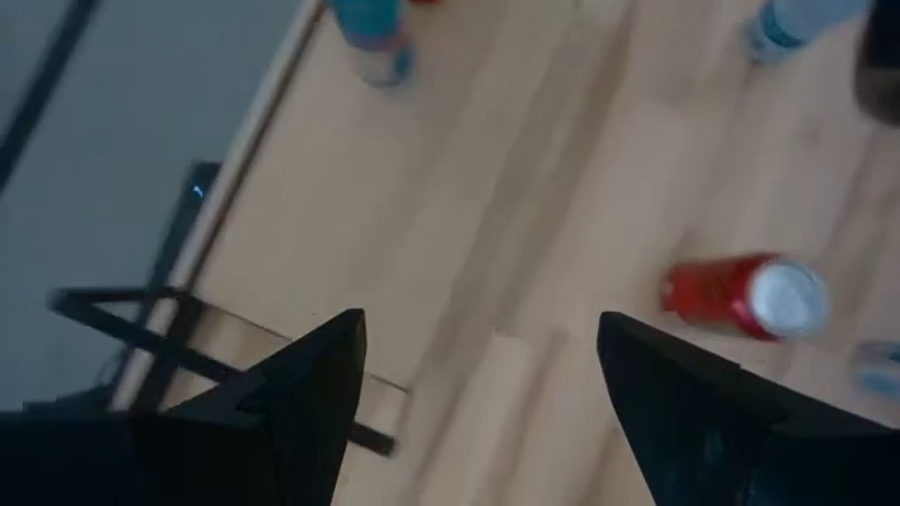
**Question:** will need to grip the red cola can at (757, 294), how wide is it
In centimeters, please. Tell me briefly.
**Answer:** The red cola can at (757, 294) measures 5.5 centimeters across.

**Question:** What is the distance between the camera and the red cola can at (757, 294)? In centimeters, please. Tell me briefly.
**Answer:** From the viewpoint of this photo, the red cola can at (757, 294) is 30.9 centimeters away.

